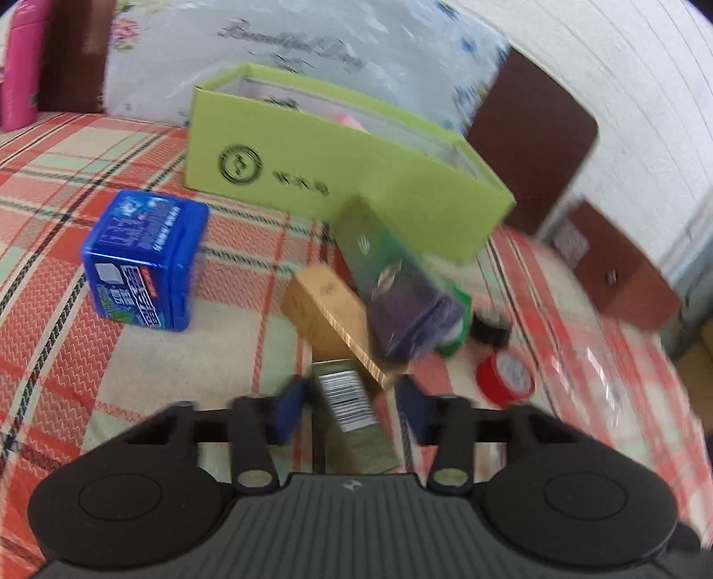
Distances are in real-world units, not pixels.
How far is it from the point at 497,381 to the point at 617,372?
28.2 centimetres

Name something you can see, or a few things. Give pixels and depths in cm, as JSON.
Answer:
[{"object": "lime-green open box", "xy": [339, 178], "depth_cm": 24.8}, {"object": "olive box", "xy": [352, 414], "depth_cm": 13.3}, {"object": "gold box", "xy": [330, 312], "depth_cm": 17.5}, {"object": "purple-ended carton", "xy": [397, 285], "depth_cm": 17.4}, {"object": "blue tin", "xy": [143, 261], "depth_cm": 12.3}, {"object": "plaid-covered bench", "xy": [223, 339], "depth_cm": 17.2}]

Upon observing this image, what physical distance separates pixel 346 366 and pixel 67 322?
159 millimetres

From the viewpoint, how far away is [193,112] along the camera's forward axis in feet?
0.638

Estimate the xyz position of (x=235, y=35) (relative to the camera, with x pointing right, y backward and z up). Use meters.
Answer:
(-0.134, -0.271, 0.305)

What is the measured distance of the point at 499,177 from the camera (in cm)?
42.3

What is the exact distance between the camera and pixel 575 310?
37.5 centimetres

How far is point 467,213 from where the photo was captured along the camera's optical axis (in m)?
0.274

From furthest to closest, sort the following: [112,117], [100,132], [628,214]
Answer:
[628,214] > [112,117] > [100,132]

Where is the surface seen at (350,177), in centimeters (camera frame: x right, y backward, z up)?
(-0.1, -24.7, 9.7)

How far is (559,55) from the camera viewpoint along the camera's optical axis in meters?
0.299

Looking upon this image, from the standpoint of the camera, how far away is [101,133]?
0.849 ft

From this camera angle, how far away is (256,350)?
17.6cm

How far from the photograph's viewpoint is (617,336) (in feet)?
1.296

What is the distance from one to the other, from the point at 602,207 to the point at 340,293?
23.52 inches

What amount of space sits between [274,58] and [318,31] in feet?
0.195

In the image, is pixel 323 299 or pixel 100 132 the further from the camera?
pixel 100 132

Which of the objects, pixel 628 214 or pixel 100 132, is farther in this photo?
pixel 628 214
